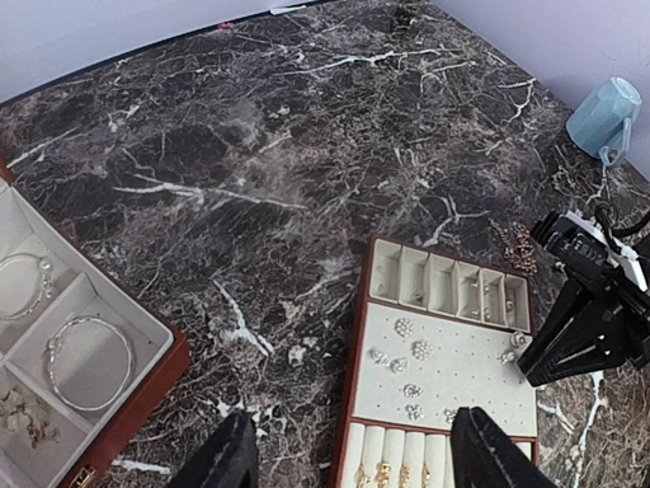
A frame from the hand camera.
Q: Pulling the mixed jewelry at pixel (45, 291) toward the side edge of the photo it's closest to: left or right?
A: left
Q: The mixed jewelry would linger in the frame longest under a pan in which direction, right or left?
A: left
Q: If each half of the frame held a separate inventory, which half's inventory, right or left, would contain the box at pixel (446, 329)?
A: right
